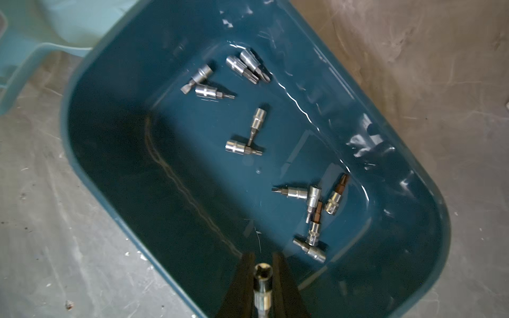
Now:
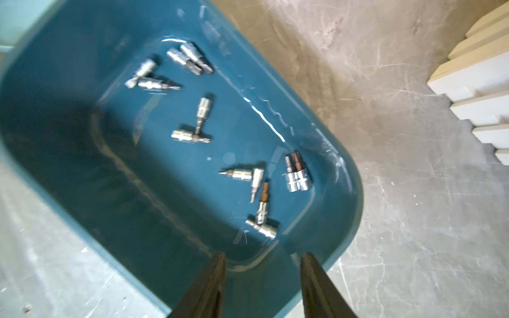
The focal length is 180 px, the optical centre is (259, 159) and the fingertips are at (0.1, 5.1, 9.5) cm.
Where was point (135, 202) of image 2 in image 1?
[182, 211]
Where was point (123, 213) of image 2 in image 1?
[169, 221]
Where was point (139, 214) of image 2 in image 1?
[185, 223]
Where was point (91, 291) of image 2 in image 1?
[131, 295]
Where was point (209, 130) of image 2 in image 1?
[262, 142]
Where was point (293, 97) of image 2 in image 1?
[371, 112]
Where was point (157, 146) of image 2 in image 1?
[206, 156]
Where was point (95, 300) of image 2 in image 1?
[134, 305]
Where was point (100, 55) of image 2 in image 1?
[159, 59]
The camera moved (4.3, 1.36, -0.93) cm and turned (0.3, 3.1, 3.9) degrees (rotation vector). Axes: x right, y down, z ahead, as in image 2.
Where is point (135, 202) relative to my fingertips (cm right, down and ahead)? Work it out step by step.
In image 1: (182, 211)
Lens distortion: small
With the camera's turn undone = (182, 211) rotated by (-0.3, -3.1, -3.9) degrees = (174, 219)
Shift in x = 174 − 135 = 39 px
Pixels from centre = 174 − 259 = -85 px
Depth = (focal length × move right − pixels from centre × move ahead) ÷ shift = (180 × 4.3 − (-85) × (-0.93)) ÷ 39 = (774 − 79.05) ÷ 39 = 694.95 ÷ 39 = 17.8 cm
Right of the camera ≈ -12.4 cm
Down from the camera ≈ 4.0 cm
Offset = (right, down, depth) − fingertips = (-12.4, 4.0, 17.8) − (0.1, 5.1, 9.5) = (-12.5, -1.1, 8.3) cm
Is that point where the fingertips would close? no
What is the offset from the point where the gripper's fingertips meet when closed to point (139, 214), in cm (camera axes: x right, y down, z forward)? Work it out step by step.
In image 1: (185, 223)
Lens distortion: small
With the camera's turn undone = (185, 223) rotated by (-0.3, -3.1, -3.9) degrees = (178, 231)
Shift in x = 178 − 139 = 39 px
Pixels from centre = 178 − 259 = -81 px
Depth = (focal length × move right − pixels from centre × move ahead) ÷ shift = (180 × 4.3 − (-81) × (-0.93)) ÷ 39 = (774 − 75.33) ÷ 39 = 698.67 ÷ 39 = 17.9 cm
Right of the camera ≈ -12.1 cm
Down from the camera ≈ 5.1 cm
Offset = (right, down, depth) − fingertips = (-12.1, 5.1, 17.9) − (0.1, 5.1, 9.5) = (-12.2, 0.0, 8.4) cm
Is that point where the fingertips would close? no
